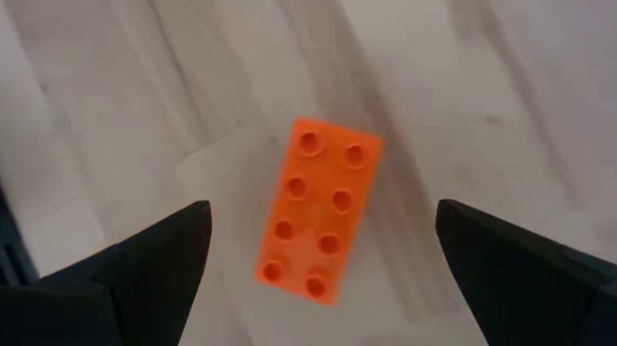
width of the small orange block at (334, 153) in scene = 30 mm
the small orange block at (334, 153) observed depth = 120 mm
